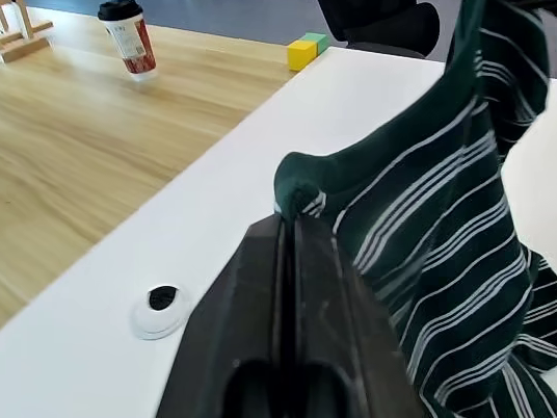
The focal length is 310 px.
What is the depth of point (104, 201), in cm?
41.2
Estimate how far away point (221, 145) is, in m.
0.47
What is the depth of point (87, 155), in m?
0.48
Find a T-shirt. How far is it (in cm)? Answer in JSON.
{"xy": [439, 231], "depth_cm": 13.5}
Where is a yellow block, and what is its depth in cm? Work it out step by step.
Position in the image: (303, 53)
Endpoints: (288, 55), (316, 55)
Size in the image = 316 − 288 = 28 px
Physical size ≈ 6.1 cm
Depth = focal length × physical size ÷ size in the image = 310 × 6.1 ÷ 28 = 67.5 cm
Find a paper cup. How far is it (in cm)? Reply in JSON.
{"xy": [128, 35], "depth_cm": 59.6}
